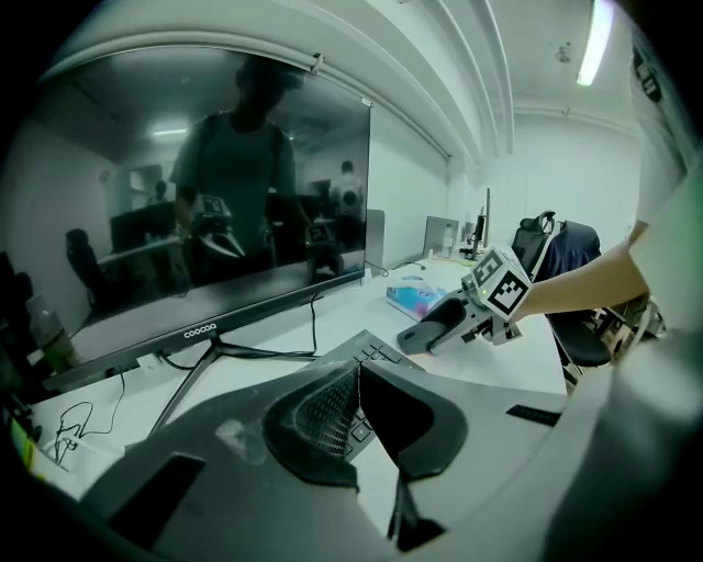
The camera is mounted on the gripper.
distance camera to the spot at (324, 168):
22.3 cm
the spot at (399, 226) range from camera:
111.8 cm
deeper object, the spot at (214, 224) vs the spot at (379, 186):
the spot at (379, 186)
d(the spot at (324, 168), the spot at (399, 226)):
99.0 cm
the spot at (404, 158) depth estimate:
98.6 cm
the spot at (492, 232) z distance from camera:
206.5 cm
